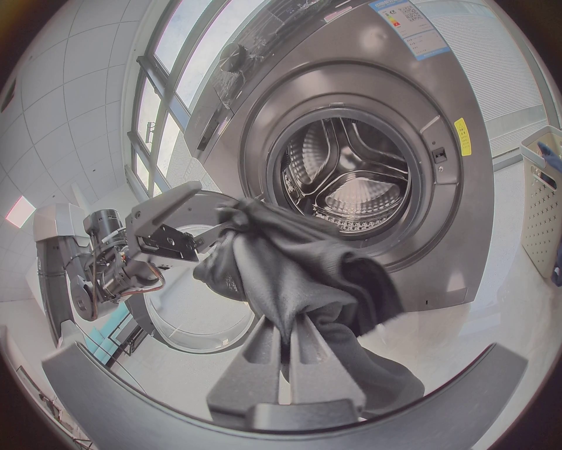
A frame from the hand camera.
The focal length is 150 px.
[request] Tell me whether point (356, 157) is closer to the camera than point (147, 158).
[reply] yes
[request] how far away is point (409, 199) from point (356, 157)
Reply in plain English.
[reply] Around 26.9 centimeters.
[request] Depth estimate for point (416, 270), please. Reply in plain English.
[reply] Looks like 26.7 centimeters.
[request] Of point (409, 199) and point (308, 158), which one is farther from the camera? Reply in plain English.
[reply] Point (308, 158), by depth.
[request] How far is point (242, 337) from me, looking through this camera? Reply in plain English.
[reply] Roughly 28.2 centimeters.
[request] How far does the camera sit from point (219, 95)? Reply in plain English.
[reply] Close to 23.9 centimeters.
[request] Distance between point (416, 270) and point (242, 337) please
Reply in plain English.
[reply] Approximately 42.1 centimeters.
